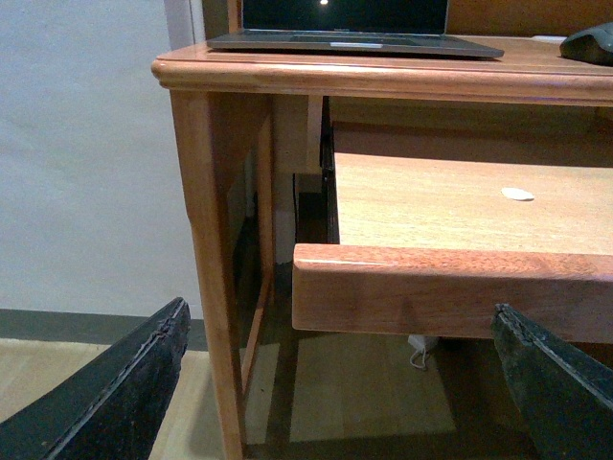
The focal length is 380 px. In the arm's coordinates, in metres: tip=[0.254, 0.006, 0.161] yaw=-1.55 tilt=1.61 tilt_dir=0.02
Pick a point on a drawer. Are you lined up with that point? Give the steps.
Drawer: at (397, 187)
Going straight down, the gripper lands at: (327, 446)
Error right in the picture ≈ 0.065 m
Error up in the picture ≈ 0.209 m
Picture right, in the arm's axes = (cos(yaw), sin(yaw)) = (cos(-1.55), sin(-1.55)) = (0.021, -1.000)
Picture up, in the arm's axes = (-sin(yaw), cos(yaw)) = (1.000, 0.021)
Move = error right · picture right + error up · picture up = 0.065 · (0.021, -1.000) + 0.209 · (1.000, 0.021) = (0.210, -0.061) m
Goal = tip + move = (0.254, 0.006) + (0.210, -0.061) = (0.464, -0.055) m
Length of the move = √(0.210² + (-0.061)²) = 0.219 m
Lined up (within 0.02 m)? 0.219 ≥ 0.02, so no
